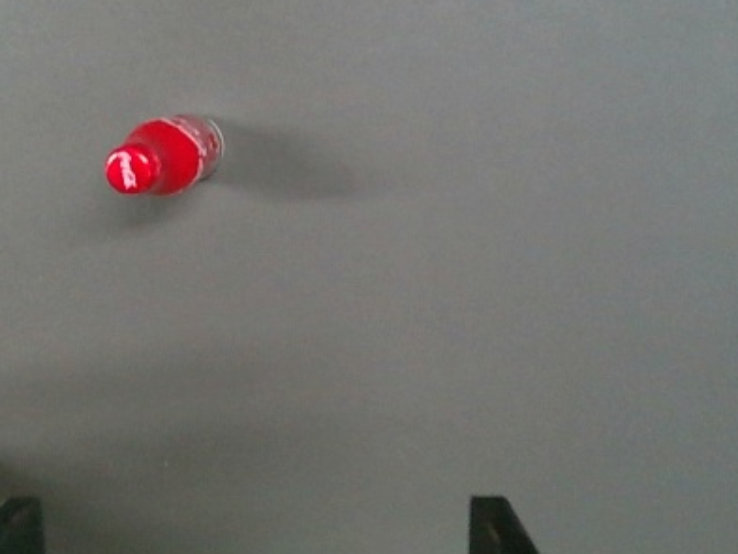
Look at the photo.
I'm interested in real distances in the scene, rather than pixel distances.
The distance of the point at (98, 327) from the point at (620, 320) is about 45.1 centimeters.
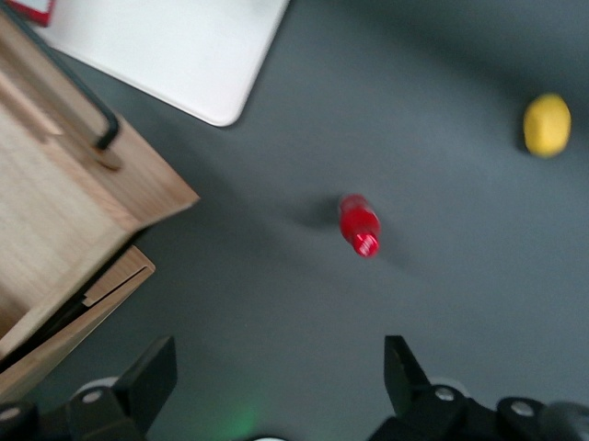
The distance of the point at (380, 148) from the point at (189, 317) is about 45.1 centimeters.
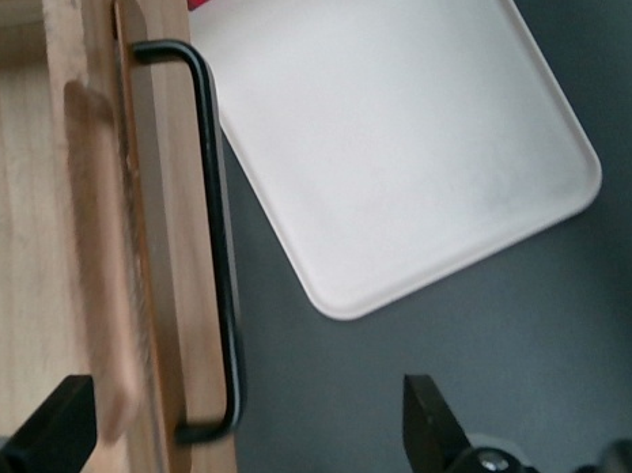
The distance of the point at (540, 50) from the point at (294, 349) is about 33.6 centimeters.
